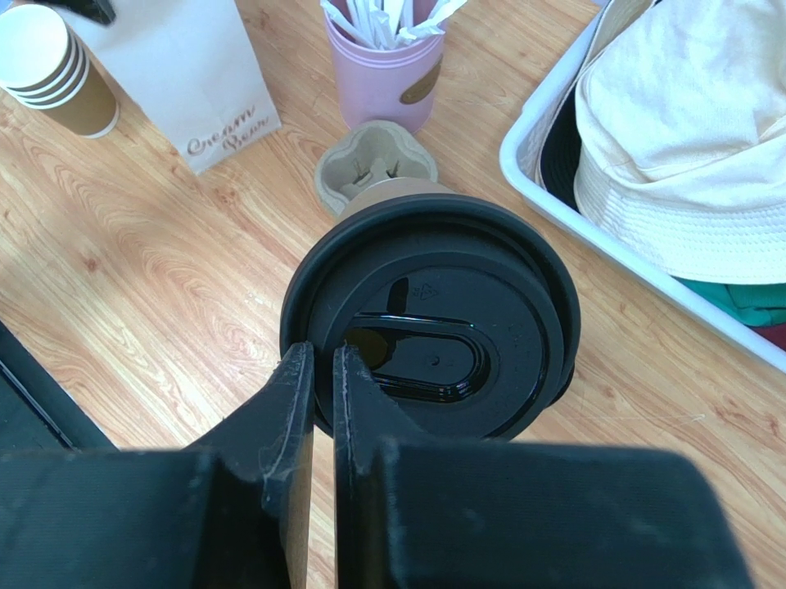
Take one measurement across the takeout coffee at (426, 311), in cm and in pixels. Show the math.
True size ≈ 8.8 cm
Edges: (281, 307), (580, 316)
Apparent size = √((580 − 281)² + (316 − 307)²) = 299 px
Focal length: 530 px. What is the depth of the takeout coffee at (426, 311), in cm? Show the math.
Depth = focal length × true size / apparent size = 530 × 8.8 / 299 = 15.6 cm
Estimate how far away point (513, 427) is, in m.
0.16
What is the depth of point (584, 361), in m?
0.51
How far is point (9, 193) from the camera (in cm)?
62.6
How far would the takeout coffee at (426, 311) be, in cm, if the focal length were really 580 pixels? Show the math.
Depth = focal length × true size / apparent size = 580 × 8.8 / 299 = 17.1 cm
